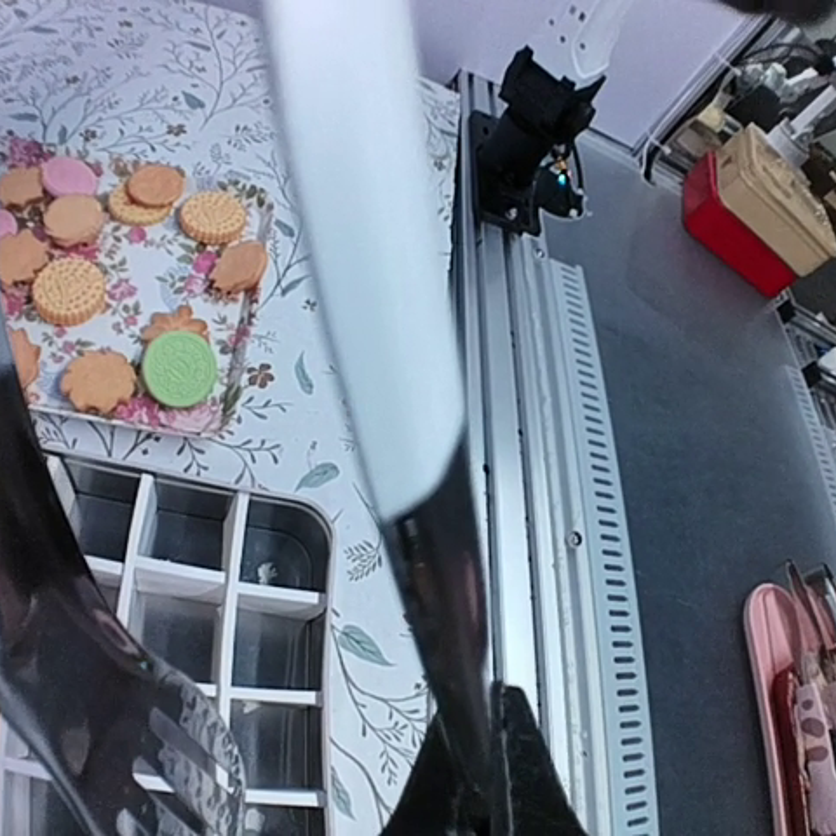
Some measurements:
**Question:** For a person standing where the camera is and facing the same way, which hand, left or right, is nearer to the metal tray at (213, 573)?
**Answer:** left

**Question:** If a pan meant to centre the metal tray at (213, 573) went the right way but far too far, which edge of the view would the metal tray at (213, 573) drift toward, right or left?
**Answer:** right

